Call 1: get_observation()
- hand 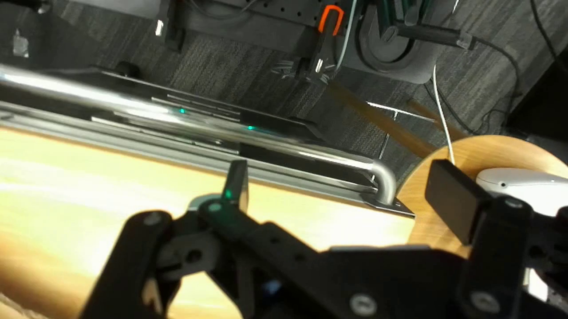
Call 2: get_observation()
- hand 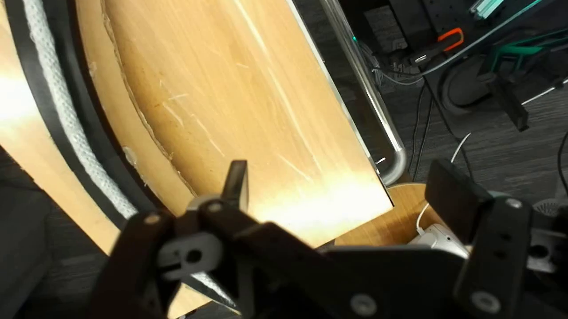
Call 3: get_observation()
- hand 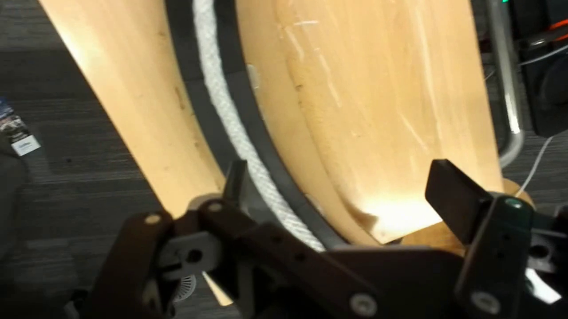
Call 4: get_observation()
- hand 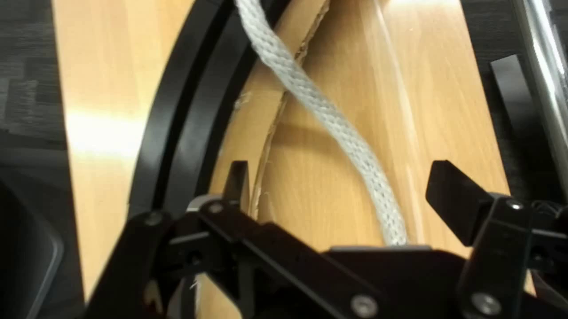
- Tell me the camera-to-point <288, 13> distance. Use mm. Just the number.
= 250
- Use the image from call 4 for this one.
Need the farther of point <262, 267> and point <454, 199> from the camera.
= point <454, 199>
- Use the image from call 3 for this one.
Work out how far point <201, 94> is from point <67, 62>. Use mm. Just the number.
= 1388
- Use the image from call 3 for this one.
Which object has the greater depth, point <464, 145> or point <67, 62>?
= point <67, 62>
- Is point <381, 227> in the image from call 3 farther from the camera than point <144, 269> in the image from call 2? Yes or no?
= Yes.
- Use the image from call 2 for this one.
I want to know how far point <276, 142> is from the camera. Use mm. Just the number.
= 486
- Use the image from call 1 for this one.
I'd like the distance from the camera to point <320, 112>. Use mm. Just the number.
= 1162
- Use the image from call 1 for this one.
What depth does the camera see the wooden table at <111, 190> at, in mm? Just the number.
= 388
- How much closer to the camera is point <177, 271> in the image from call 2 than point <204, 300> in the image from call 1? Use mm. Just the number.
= 317
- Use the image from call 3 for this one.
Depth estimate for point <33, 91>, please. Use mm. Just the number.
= 1407
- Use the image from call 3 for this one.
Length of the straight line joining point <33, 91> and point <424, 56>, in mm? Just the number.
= 1618
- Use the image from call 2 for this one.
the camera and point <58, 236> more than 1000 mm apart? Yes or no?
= Yes.
